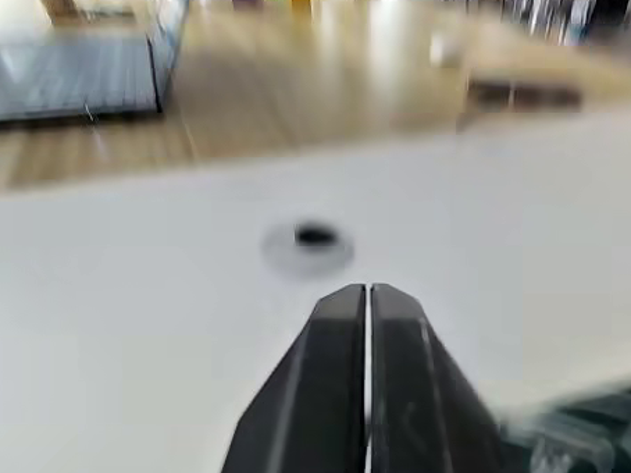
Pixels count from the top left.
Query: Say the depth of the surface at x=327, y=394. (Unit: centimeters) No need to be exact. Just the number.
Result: 6
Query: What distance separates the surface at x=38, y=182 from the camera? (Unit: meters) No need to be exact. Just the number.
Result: 0.34
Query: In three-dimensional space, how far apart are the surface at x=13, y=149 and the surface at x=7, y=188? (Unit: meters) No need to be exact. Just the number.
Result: 0.07
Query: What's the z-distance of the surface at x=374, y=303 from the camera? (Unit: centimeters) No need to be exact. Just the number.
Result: 8
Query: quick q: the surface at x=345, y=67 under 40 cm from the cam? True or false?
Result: false
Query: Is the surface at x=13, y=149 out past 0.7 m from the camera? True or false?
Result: false
